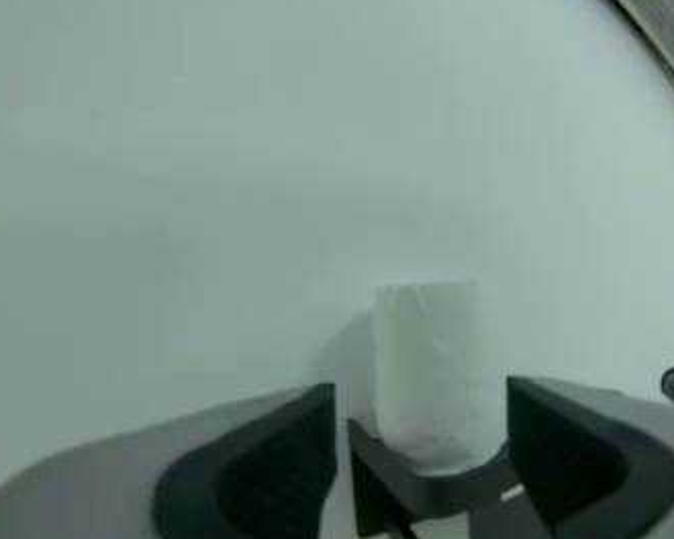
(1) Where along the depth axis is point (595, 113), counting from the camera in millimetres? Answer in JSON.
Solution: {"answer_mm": 455}
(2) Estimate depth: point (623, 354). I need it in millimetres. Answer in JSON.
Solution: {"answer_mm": 367}
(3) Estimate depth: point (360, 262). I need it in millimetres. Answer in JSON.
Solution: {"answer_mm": 252}
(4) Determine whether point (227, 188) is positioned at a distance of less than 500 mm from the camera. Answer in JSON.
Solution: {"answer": true}
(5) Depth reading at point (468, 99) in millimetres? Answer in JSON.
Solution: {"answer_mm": 327}
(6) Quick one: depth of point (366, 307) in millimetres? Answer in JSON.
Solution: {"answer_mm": 247}
